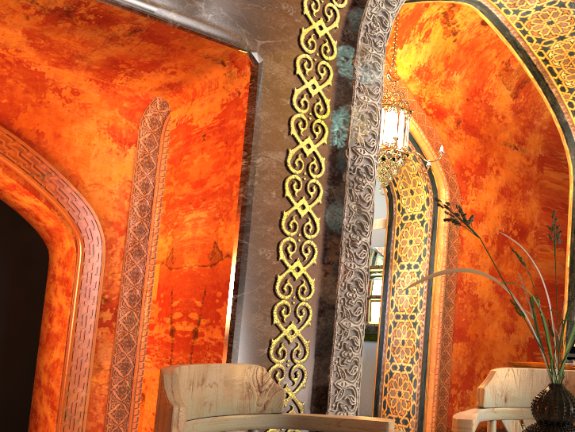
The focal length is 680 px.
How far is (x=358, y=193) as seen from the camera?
3937 millimetres

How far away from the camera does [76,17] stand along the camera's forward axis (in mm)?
3637

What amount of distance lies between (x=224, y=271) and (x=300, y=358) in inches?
24.7

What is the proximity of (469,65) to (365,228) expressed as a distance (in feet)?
18.5

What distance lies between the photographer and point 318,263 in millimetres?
3864

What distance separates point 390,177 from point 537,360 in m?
4.41

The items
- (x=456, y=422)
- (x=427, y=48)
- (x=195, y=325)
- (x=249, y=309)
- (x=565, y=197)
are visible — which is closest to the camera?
(x=456, y=422)

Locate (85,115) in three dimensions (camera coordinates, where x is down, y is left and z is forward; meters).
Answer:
(-0.86, 1.73, 6.59)

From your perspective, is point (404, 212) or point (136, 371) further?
point (404, 212)

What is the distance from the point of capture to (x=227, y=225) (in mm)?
3778

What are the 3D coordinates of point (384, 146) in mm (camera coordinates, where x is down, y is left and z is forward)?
(-711, -961, 6929)

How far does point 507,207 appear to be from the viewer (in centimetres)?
939

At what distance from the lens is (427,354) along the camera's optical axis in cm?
847

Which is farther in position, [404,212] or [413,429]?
[404,212]

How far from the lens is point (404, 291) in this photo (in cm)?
907

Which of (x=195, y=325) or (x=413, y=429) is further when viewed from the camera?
(x=413, y=429)

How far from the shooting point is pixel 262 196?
3.73 m

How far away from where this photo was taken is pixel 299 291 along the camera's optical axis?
377cm

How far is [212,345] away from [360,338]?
806 mm

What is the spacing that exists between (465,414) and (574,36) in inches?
189

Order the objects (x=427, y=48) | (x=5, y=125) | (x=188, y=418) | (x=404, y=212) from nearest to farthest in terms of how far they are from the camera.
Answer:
(x=188, y=418)
(x=5, y=125)
(x=427, y=48)
(x=404, y=212)

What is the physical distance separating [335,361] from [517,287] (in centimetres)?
640

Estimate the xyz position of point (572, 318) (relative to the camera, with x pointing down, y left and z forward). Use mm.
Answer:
(1062, -2969, 6637)
